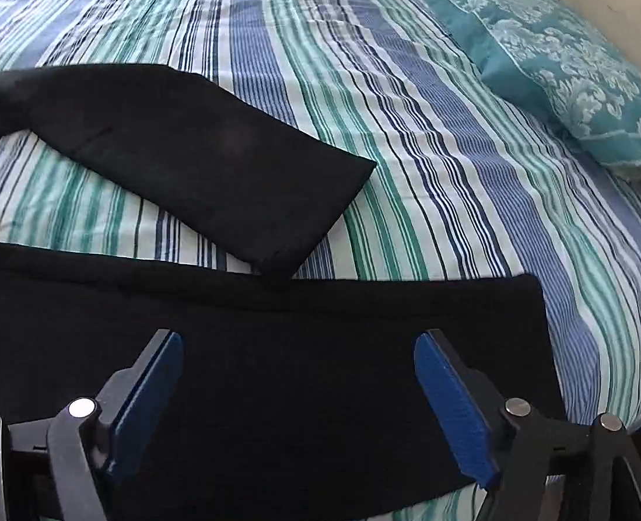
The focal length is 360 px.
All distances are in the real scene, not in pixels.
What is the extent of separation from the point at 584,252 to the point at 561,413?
0.544 ft

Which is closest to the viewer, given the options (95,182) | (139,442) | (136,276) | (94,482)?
(94,482)

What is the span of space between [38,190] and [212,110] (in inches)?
6.53

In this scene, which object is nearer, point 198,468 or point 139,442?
point 139,442

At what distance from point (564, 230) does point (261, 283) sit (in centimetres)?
28.3

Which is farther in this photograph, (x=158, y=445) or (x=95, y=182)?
(x=95, y=182)

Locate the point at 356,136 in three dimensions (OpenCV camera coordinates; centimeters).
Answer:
(3.3, -10.9, 30.4)

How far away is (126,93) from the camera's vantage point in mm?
277

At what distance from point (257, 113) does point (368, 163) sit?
0.108 metres

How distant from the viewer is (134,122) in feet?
0.864

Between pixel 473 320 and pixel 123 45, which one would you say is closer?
pixel 473 320

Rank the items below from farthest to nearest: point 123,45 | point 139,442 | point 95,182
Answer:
point 123,45
point 95,182
point 139,442

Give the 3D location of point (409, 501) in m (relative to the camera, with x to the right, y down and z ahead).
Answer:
(0.051, 0.134, 0.162)

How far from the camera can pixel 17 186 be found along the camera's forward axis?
212 mm

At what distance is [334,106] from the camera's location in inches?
12.78

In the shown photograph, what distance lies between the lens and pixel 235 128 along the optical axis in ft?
0.911

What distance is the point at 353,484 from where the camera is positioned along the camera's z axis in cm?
16.3

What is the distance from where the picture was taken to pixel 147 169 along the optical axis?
0.242 m

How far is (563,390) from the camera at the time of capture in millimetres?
206

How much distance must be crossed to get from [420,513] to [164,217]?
0.252 m

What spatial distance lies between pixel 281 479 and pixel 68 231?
0.682 feet

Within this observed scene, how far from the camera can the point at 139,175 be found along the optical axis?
0.782ft

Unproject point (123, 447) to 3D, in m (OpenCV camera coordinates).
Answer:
(-0.043, 0.043, 0.064)
